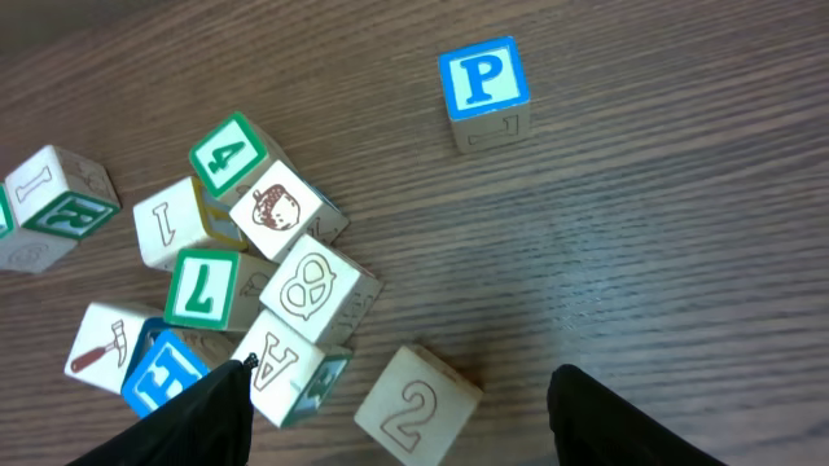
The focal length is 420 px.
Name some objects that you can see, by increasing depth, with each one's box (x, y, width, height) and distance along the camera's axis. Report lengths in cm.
- wooden alphabet block: [355, 346, 128, 120], 13.3 cm
- wooden alphabet block: [233, 311, 118, 117], 14.6 cm
- wooden alphabet block: [260, 234, 123, 110], 15.1 cm
- wooden alphabet block: [439, 36, 91, 117], 15.7 cm
- wooden alphabet block: [122, 329, 111, 89], 15.8 cm
- wooden alphabet block: [165, 249, 112, 82], 16.0 cm
- wooden alphabet block: [231, 162, 117, 101], 16.4 cm
- wooden alphabet block: [65, 302, 102, 92], 16.7 cm
- wooden alphabet block: [133, 177, 114, 94], 17.3 cm
- wooden alphabet block: [190, 111, 103, 95], 17.6 cm
- wooden alphabet block: [5, 145, 115, 94], 19.4 cm

